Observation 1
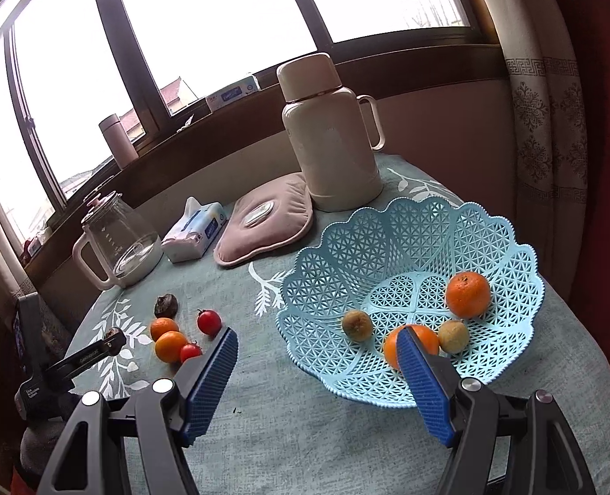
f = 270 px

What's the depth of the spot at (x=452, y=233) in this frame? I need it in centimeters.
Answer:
Its depth is about 24.6cm.
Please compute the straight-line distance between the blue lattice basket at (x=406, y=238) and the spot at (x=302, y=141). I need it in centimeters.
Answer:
Just about 21.3cm.
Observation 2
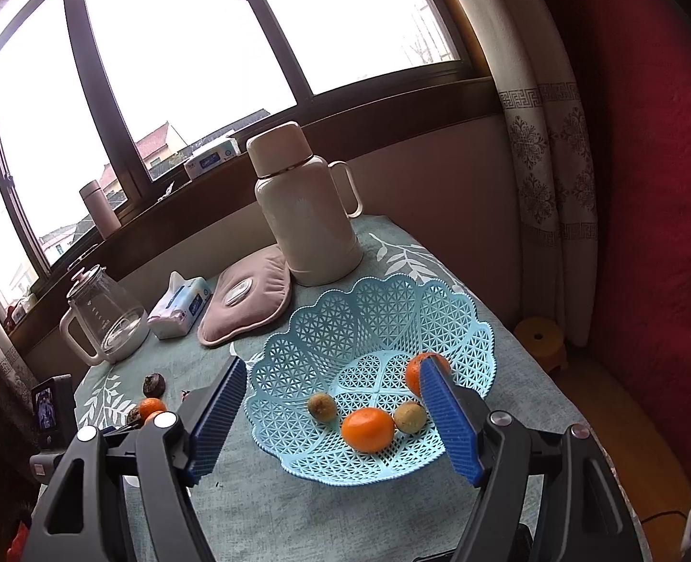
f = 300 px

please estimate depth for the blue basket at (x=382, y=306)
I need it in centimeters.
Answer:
It's 31.8cm away.
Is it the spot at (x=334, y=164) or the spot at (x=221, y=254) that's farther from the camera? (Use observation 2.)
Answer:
The spot at (x=221, y=254) is farther.
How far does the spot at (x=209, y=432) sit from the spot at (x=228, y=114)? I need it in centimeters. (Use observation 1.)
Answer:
I get 62.0cm.
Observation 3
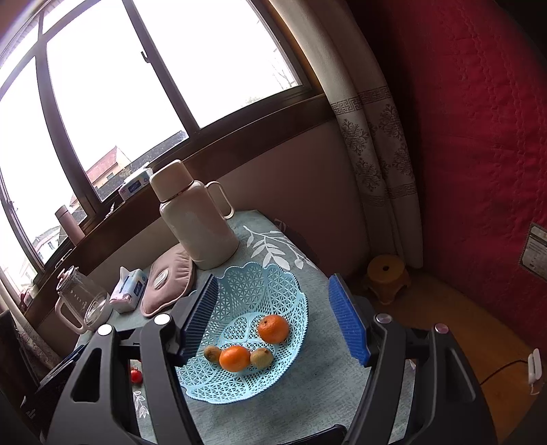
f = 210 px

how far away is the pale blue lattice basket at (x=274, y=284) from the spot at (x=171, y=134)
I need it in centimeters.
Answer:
I get 71.4cm.
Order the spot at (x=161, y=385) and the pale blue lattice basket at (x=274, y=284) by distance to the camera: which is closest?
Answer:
Looks like the spot at (x=161, y=385).
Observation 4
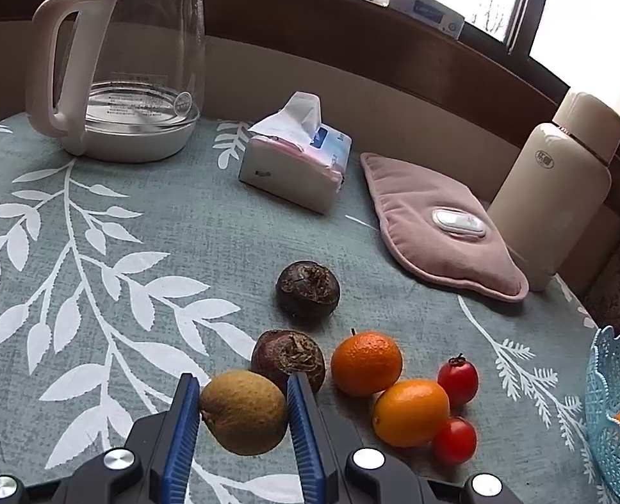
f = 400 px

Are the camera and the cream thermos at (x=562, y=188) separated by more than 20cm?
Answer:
Yes.
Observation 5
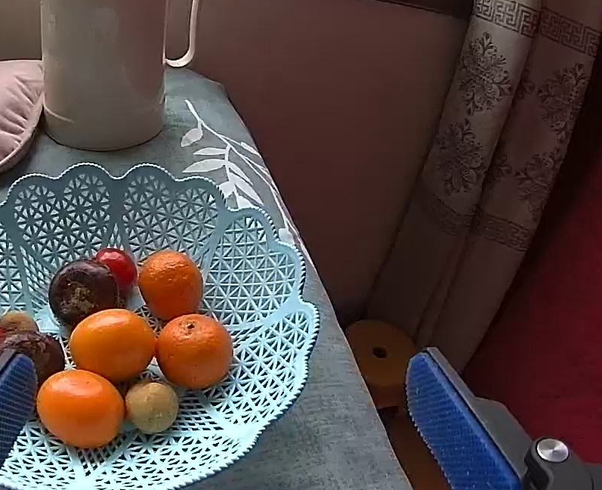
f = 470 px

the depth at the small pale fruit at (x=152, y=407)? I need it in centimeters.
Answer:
19.8cm, roughly.
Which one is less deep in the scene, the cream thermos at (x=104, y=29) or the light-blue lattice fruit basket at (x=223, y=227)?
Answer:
The light-blue lattice fruit basket is closest.
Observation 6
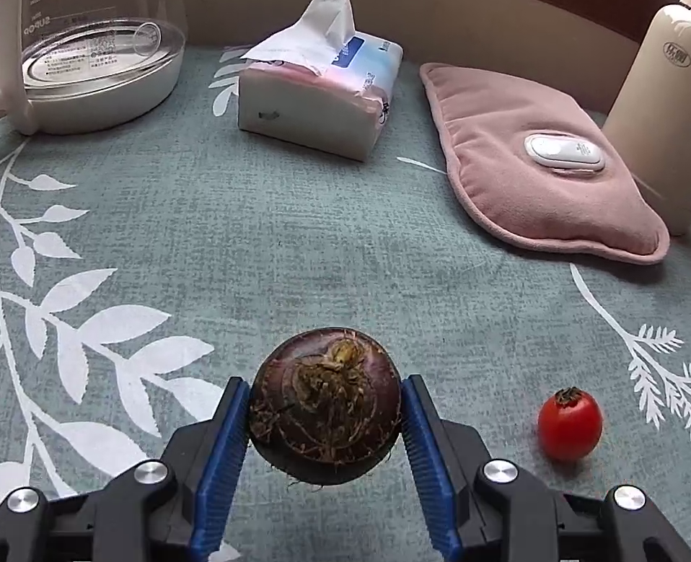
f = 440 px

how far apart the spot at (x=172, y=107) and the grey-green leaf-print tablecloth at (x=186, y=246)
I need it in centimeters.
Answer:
Roughly 16.1cm.
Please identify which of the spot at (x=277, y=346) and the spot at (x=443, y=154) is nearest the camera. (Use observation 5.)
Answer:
That's the spot at (x=277, y=346).
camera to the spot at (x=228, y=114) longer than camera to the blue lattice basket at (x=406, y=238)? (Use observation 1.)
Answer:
Yes.
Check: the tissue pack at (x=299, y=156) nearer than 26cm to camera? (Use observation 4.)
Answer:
No.
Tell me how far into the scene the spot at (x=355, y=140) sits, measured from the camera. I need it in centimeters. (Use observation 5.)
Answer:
It's roughly 85.7cm from the lens.
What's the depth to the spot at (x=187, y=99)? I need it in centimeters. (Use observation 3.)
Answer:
Its depth is about 65.7cm.
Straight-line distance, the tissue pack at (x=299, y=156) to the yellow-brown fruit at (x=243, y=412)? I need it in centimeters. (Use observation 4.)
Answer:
It comes to 27.3cm.
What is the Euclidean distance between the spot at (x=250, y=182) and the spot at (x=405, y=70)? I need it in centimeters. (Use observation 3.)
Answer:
The distance is about 73.8cm.
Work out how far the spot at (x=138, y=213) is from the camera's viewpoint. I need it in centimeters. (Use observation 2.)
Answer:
The camera is 68.1cm from the spot at (x=138, y=213).
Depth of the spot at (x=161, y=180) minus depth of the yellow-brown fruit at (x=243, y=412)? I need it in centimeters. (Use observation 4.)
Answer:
Around 21.5cm deeper.
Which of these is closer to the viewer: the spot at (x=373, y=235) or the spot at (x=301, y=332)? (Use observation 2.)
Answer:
Pretty sure it's the spot at (x=301, y=332).
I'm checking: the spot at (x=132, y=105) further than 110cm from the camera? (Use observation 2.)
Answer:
No.
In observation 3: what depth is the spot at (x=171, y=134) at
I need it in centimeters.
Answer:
The depth is 70.1cm.
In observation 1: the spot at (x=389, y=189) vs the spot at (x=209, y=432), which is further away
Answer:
the spot at (x=389, y=189)
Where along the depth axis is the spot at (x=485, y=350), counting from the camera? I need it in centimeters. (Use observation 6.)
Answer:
The camera is 19.5cm from the spot at (x=485, y=350).
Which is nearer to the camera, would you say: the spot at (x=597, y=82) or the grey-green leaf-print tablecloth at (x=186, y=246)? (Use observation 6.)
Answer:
The grey-green leaf-print tablecloth at (x=186, y=246), it seems.
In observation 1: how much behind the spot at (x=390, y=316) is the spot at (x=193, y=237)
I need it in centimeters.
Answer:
Roughly 22.8cm.
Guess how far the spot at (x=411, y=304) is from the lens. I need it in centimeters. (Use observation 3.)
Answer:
I'd say 80.1cm.
